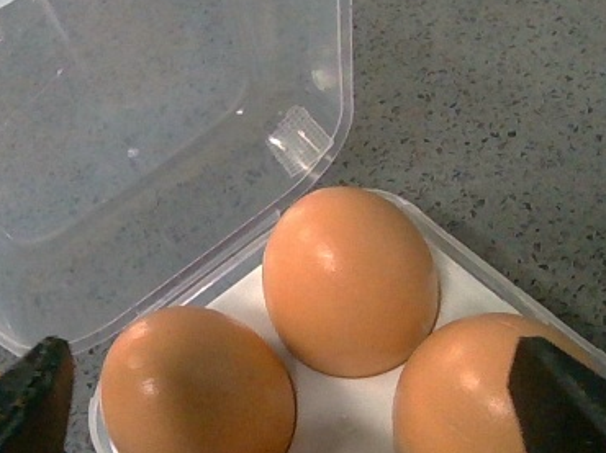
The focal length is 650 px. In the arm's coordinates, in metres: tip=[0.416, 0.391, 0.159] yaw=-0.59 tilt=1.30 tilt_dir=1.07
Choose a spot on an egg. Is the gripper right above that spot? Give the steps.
Egg: at (195, 390)
Where the gripper would land: (319, 447)
Error right in the picture ≈ -0.021 m
Error up in the picture ≈ 0.009 m
Picture right, in the arm's axes = (cos(yaw), sin(yaw)) = (cos(-0.59), sin(-0.59)) = (0.831, -0.556)
Picture up, in the arm's axes = (-sin(yaw), cos(yaw)) = (0.556, 0.831)
Move = error right × picture right + error up × picture up = -0.021 × (0.831, -0.556) + 0.009 × (0.556, 0.831) = (-0.012, 0.019) m
Goal = tip + move = (0.416, 0.391) + (-0.012, 0.019) = (0.404, 0.410) m
Distance to move = √((-0.012)² + 0.019²) = 0.022 m
Lined up (within 0.02 m)? 0.022 ≥ 0.02, so no
